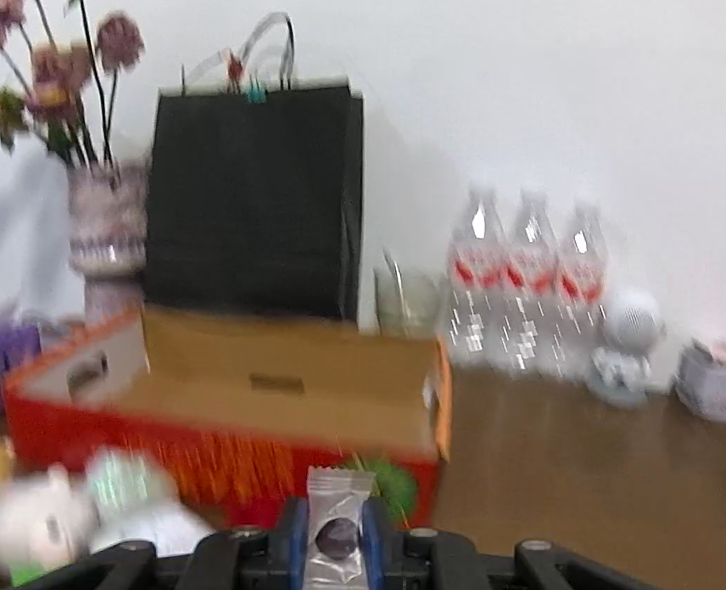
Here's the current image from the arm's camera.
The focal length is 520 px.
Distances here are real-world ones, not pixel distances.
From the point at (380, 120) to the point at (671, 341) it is 18.5 inches.
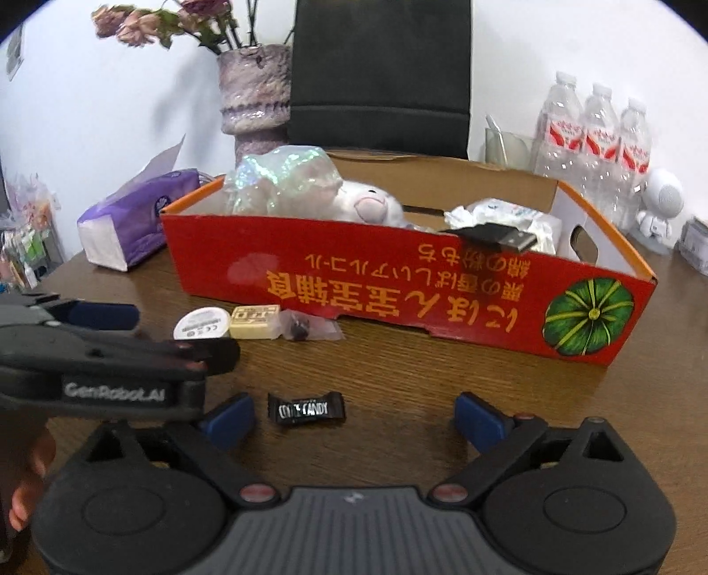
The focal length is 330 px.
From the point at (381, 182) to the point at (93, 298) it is 13.3 inches.
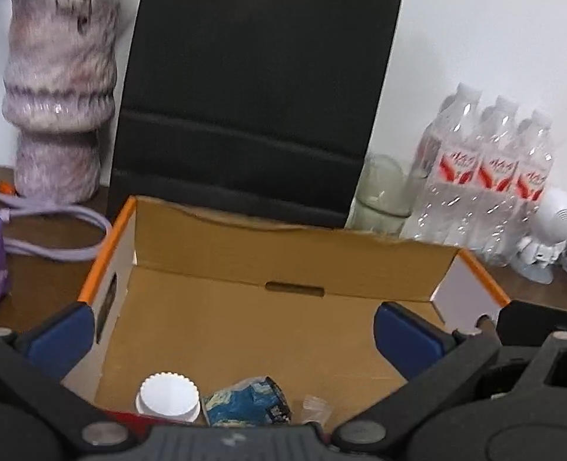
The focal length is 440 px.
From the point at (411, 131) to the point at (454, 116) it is 2.5 inches.
